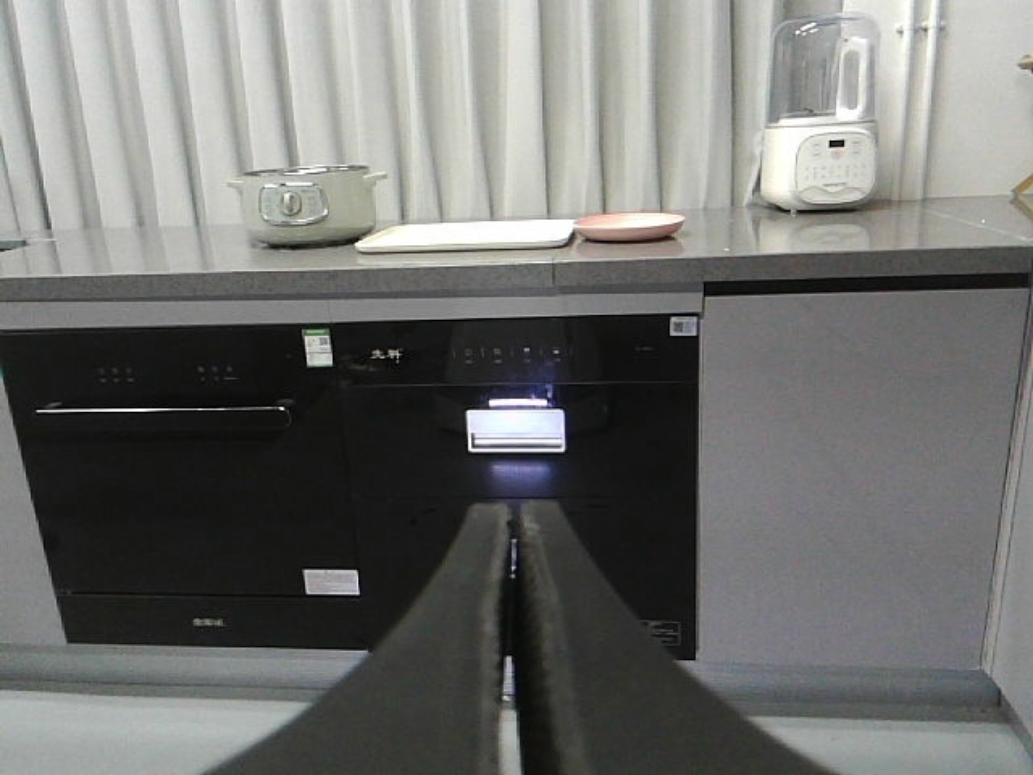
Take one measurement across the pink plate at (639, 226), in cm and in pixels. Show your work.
Real span: about 18.0 cm
Endpoints: (575, 229), (681, 225)
Span in the image = sqrt((681 - 575)^2 + (229 - 225)^2) = 106 px
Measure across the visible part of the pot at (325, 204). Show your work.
Real span: about 23.8 cm
Endpoints: (242, 208), (373, 202)
Span in the image = sqrt((373 - 242)^2 + (208 - 202)^2) = 131 px
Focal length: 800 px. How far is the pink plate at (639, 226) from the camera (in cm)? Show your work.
Distance = focal length * real span / span in the image = 800 * 18.0 / 106 = 135.8 cm
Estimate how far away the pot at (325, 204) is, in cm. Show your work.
Distance = focal length * real span / span in the image = 800 * 23.8 / 131 = 145.3 cm
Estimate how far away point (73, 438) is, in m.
1.408
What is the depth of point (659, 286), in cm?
122.1
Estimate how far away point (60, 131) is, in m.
1.928
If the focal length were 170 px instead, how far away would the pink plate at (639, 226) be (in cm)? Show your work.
Distance = focal length * real span / span in the image = 170 * 18.0 / 106 = 28.9 cm
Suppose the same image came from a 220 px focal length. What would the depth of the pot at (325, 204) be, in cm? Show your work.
Distance = focal length * real span / span in the image = 220 * 23.8 / 131 = 40.0 cm
